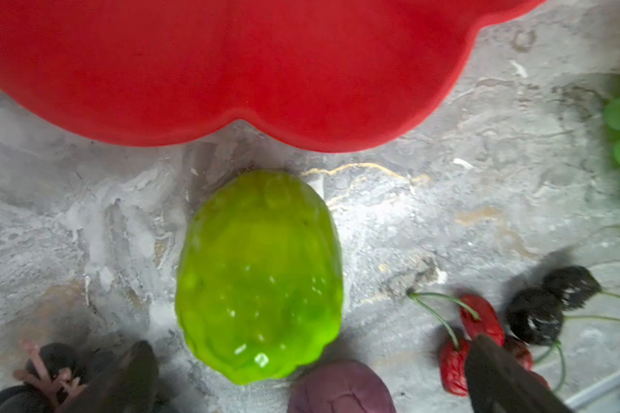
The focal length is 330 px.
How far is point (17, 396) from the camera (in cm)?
12.9
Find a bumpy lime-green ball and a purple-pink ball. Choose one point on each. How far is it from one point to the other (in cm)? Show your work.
Bumpy lime-green ball: at (259, 278), depth ≈ 10.3 cm
Purple-pink ball: at (340, 410), depth ≈ 15.6 cm
Gap across the image ≈ 8.1 cm
Depth gap = 15.6 - 10.3 = 5.3 cm
Distance = sqrt(gap across the image^2 + depth gap^2) = sqrt(8.1^2 + 5.3^2) = 9.7 cm
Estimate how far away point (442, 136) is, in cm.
17.6
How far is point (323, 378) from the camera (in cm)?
17.1
